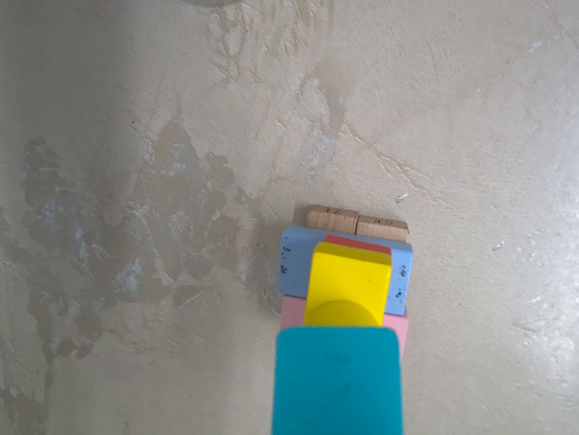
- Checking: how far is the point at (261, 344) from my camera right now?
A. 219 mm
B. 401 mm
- A
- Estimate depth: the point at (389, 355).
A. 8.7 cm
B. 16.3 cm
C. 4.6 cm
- A
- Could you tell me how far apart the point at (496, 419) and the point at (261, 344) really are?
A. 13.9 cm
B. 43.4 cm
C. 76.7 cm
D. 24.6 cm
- A
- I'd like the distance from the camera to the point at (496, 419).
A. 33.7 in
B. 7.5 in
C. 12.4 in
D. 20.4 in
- B
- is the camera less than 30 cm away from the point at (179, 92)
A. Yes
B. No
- A
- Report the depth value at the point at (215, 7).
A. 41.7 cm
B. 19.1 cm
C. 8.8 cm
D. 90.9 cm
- B
